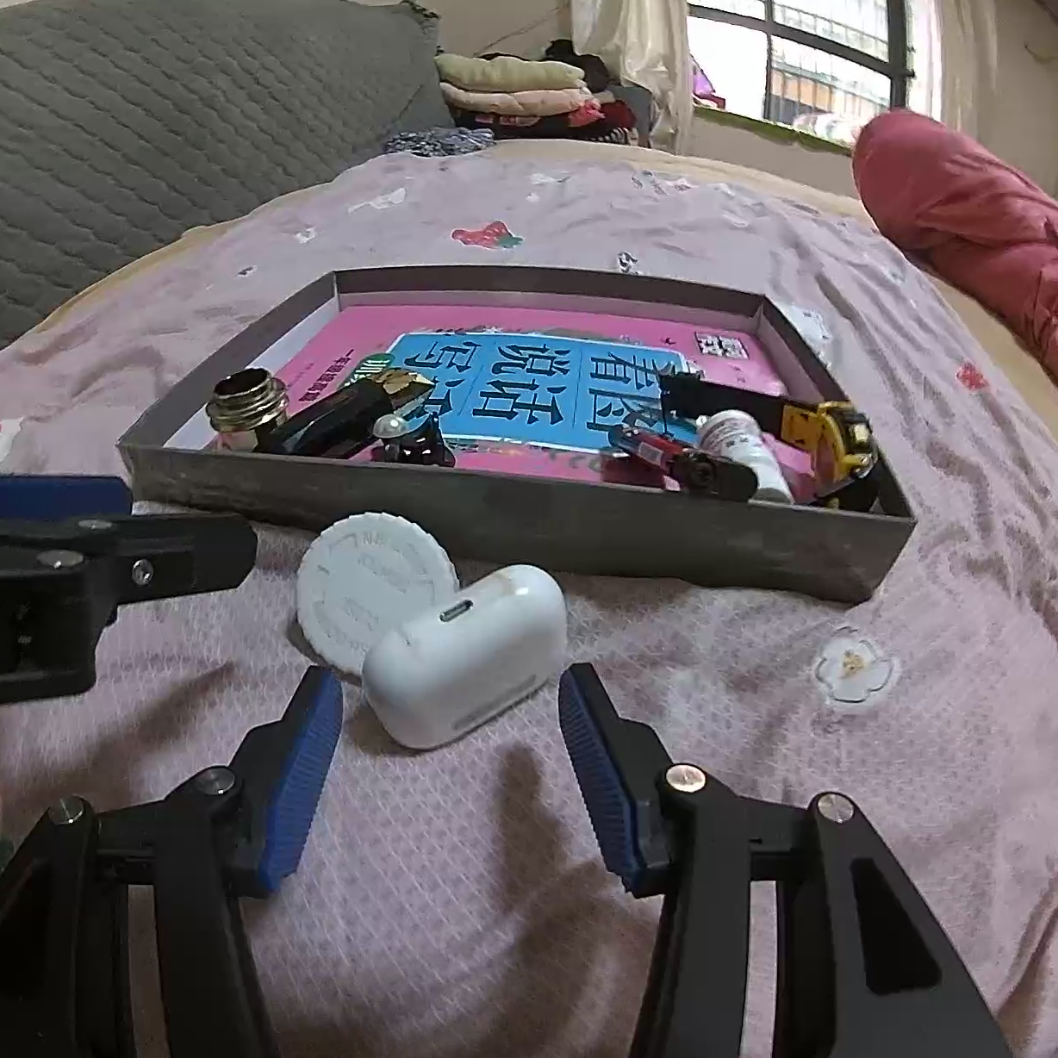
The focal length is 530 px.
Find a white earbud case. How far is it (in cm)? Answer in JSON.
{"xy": [464, 667], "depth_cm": 12.7}
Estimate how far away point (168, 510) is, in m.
0.196
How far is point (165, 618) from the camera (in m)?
0.172
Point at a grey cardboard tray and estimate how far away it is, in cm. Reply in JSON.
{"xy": [546, 525], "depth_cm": 15.8}
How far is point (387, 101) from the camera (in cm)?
106.9
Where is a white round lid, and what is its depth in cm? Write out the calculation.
Location: (374, 589)
Edge pixels: (301, 637), (429, 534)
Span in the image = √((429 − 301)² + (637 − 534)²) = 164 px
True span ≈ 5.0 cm
Distance = focal length × true span ÷ span in the image = 530 × 5.0 ÷ 164 = 16.2 cm
